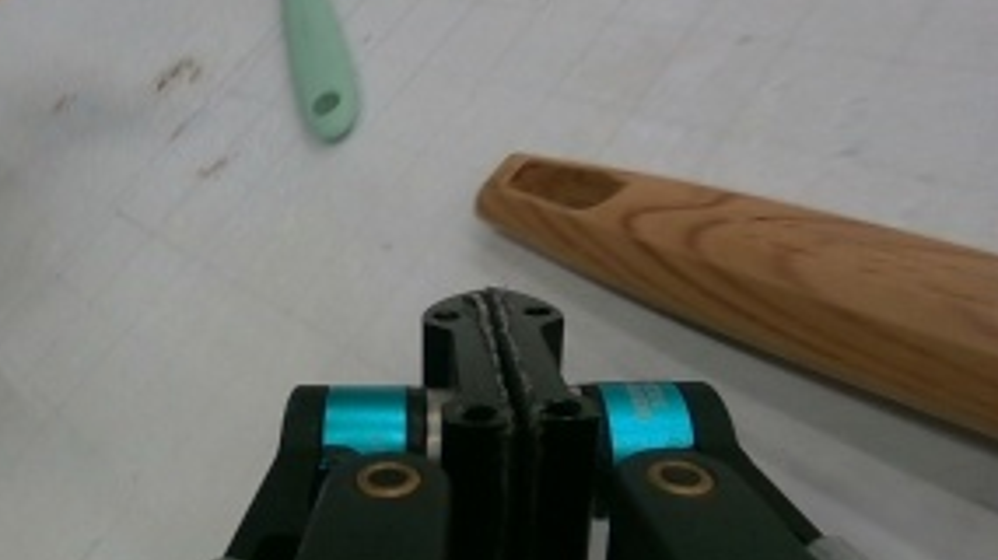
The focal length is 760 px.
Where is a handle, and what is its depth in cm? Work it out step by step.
Location: (821, 306)
Edge pixels: (803, 370), (860, 223)
Apparent size = sqrt((860 - 803)^2 + (370 - 223)^2) = 158 px
Physical size ≈ 2.2 cm
Depth = focal length * physical size / apparent size = 760 * 2.2 / 158 = 10.6 cm
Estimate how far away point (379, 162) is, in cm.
17.5
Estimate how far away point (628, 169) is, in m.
0.144
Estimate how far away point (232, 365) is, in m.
0.160
